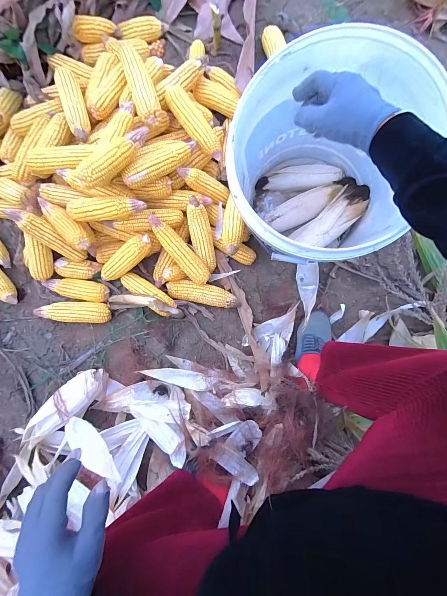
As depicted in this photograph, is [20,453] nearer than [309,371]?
No

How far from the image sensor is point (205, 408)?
664 millimetres

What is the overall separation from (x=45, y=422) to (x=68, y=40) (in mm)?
994

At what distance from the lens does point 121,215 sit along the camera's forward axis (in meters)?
0.591

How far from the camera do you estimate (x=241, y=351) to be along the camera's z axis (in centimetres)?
72.5

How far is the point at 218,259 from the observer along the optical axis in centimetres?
73.7

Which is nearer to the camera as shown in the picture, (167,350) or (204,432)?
(204,432)

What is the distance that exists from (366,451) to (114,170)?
68.5 cm

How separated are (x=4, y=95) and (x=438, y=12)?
122.0cm

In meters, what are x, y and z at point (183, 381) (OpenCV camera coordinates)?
(-0.102, 0.216, 0.688)

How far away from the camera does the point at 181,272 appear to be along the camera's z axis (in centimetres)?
69.6

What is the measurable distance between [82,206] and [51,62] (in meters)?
0.487

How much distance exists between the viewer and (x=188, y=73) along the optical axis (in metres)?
0.657

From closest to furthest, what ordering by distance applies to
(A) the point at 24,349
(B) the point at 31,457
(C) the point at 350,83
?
(C) the point at 350,83
(B) the point at 31,457
(A) the point at 24,349

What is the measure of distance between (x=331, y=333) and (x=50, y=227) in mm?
752

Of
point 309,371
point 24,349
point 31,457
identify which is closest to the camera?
point 309,371

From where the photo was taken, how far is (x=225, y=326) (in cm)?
73.8

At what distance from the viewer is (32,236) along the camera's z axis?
64.6cm

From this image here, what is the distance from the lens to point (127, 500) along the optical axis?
25.00 inches

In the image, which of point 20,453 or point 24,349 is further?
point 24,349

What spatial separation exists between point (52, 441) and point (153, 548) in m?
0.463

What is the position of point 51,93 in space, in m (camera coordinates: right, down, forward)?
(-0.475, -0.563, 0.736)

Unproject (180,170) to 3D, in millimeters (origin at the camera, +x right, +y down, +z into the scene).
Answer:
(-102, -305, 637)
